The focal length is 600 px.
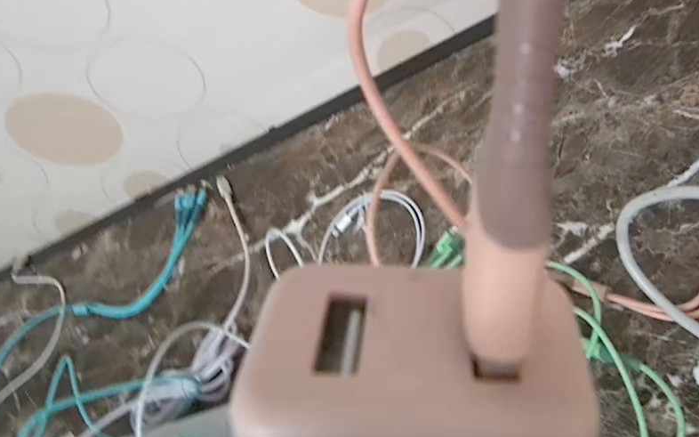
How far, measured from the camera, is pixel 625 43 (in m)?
0.412

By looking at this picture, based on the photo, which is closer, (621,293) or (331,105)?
(621,293)

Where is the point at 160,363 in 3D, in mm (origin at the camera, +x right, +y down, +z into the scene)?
(-161, 113, 569)

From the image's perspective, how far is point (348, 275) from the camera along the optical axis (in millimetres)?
80

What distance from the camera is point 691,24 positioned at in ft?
1.272

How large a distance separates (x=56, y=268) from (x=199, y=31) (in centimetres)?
33.4

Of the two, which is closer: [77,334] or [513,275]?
[513,275]

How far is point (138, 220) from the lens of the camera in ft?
2.189

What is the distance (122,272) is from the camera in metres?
0.649

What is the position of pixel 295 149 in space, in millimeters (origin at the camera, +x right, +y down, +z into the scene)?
(-48, -65, 574)

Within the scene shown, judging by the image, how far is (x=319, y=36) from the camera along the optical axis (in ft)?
1.794

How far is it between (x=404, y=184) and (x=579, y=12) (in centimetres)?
19.1

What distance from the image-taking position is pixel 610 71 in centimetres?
41.2

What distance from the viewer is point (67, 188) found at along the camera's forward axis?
27.92 inches

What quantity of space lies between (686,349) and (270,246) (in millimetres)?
338

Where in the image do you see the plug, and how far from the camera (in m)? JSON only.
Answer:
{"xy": [412, 432], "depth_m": 0.063}

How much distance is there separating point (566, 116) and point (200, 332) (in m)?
0.353

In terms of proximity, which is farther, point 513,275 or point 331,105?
point 331,105
